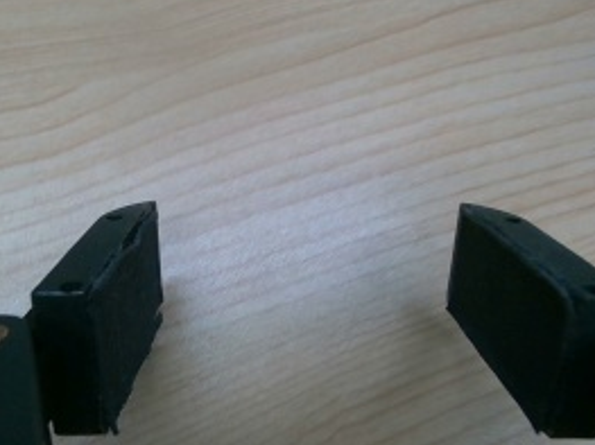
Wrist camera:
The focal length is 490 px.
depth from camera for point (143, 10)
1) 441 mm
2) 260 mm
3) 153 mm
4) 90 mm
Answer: 3
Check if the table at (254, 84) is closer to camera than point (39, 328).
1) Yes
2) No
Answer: 2
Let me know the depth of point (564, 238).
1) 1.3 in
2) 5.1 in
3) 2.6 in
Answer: 2
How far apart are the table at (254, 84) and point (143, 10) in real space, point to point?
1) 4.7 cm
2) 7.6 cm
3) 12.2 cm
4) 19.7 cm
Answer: 1
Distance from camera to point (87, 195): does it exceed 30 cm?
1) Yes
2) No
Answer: 2
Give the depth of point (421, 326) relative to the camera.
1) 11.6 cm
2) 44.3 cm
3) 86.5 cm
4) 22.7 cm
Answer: 1
